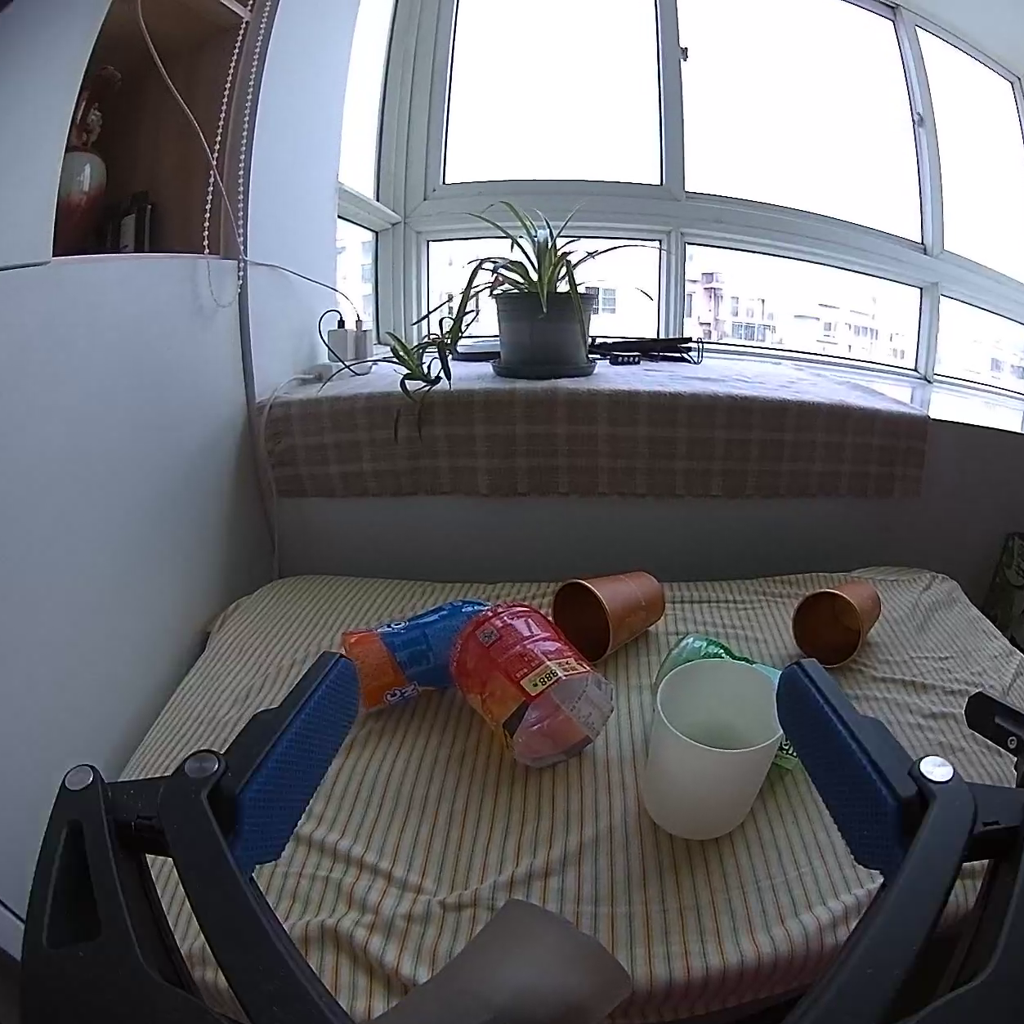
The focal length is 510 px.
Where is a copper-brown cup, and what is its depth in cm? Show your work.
Pixel: (632, 603)
Edges: (591, 579), (630, 639)
Apparent size = √((630 − 591)² + (639 − 579)²) = 72 px
Actual size ≈ 6.1 cm
Distance from the camera = focal length × actual size ÷ apparent size = 510 × 6.1 ÷ 72 = 43.2 cm
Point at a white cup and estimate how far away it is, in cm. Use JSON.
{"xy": [691, 776], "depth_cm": 23.1}
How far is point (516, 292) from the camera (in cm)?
61.9
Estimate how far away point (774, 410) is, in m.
0.58
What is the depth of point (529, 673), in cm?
29.6
